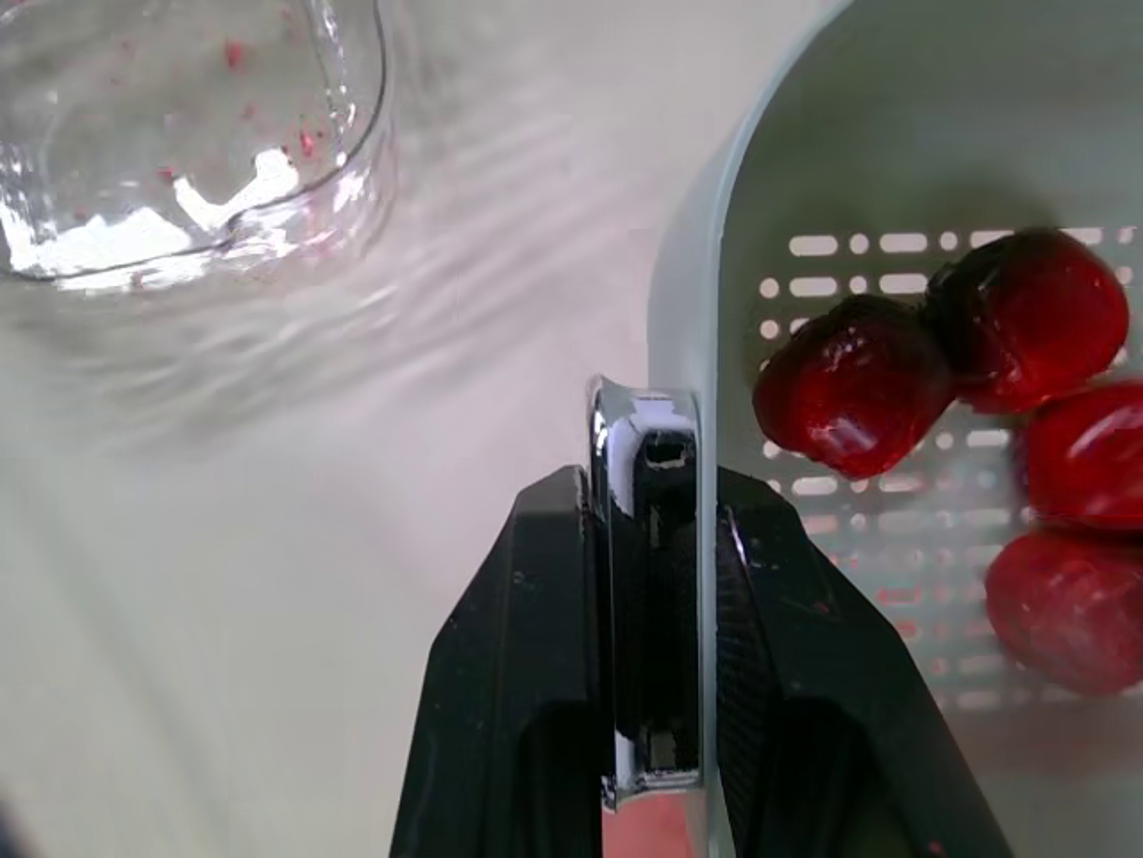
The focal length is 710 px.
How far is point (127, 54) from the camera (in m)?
0.235
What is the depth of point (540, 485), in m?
0.085
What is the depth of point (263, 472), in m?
0.224
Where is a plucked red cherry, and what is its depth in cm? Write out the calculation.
Location: (859, 385)
Opposite edges: (793, 452), (921, 324)
Size in pixels = sqrt((921 - 793)**2 + (452 - 324)**2) = 181 px
Real size ~ 3.1 cm
Depth = focal length * real size / size in pixels = 710 * 3.1 / 181 = 12.2 cm
